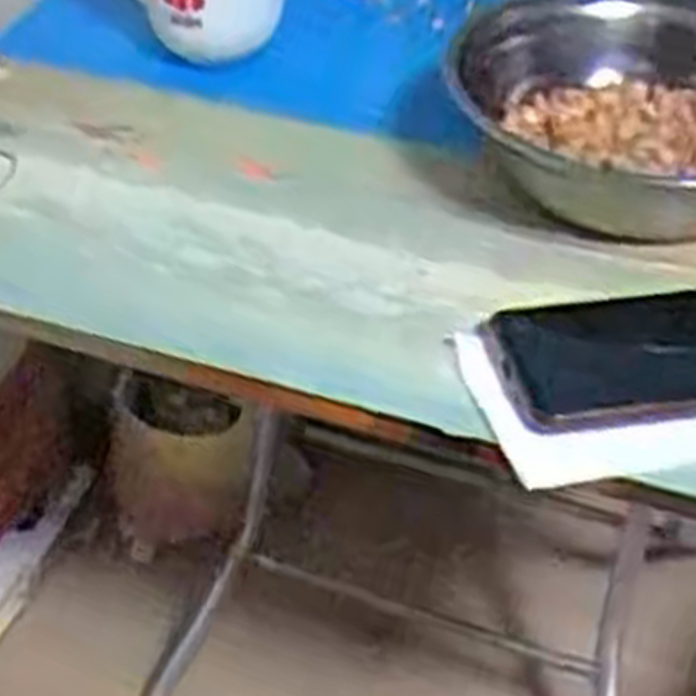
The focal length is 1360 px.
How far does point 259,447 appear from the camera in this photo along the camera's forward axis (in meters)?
1.054

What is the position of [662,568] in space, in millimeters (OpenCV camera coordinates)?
(259, 182, 1140)

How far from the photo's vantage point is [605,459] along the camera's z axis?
1.817 ft

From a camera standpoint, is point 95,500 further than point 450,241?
Yes

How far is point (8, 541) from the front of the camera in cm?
111.5

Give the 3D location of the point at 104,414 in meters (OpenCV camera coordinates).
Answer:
(-0.195, 0.053, 1.076)

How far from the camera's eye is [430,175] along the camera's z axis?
2.320 feet

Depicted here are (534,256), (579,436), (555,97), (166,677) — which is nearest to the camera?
(579,436)

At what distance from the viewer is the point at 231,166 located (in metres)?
0.713

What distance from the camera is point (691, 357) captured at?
1.979ft

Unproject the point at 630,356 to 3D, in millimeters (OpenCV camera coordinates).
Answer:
(123, 4, 603)

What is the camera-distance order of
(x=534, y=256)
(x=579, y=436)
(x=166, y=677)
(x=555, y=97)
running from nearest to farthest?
(x=579, y=436) < (x=534, y=256) < (x=555, y=97) < (x=166, y=677)

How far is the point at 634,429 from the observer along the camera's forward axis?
22.32 inches

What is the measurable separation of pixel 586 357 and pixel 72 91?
1.122 feet

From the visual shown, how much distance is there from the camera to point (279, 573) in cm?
101.1

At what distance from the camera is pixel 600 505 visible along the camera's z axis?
1049 millimetres

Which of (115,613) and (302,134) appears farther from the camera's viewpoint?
(115,613)

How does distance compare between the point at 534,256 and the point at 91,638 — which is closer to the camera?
the point at 534,256

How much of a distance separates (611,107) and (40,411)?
1.831ft

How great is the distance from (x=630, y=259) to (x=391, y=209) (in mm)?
121

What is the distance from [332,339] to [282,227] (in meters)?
0.088

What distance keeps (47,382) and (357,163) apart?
45.8cm

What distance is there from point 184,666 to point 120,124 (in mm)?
448
